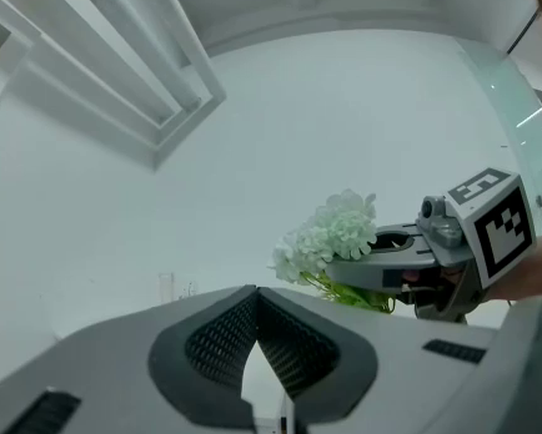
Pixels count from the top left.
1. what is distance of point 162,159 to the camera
107.9 cm from the camera.
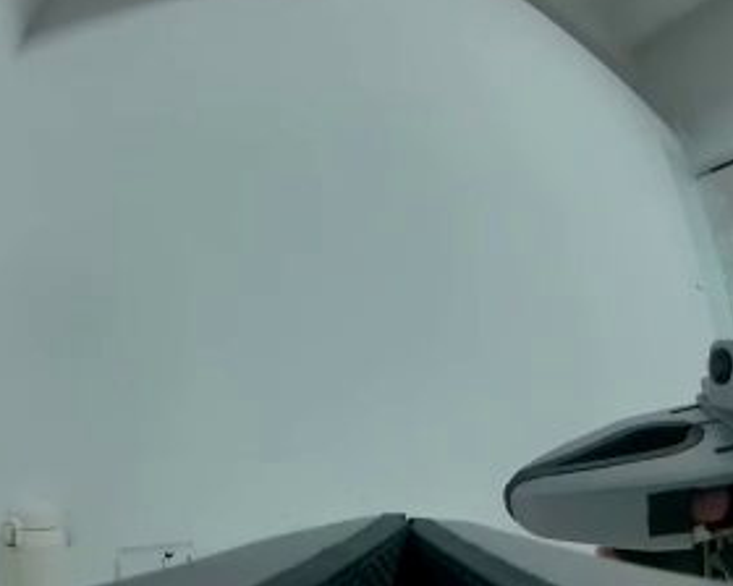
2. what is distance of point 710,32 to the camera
200.5 cm from the camera.
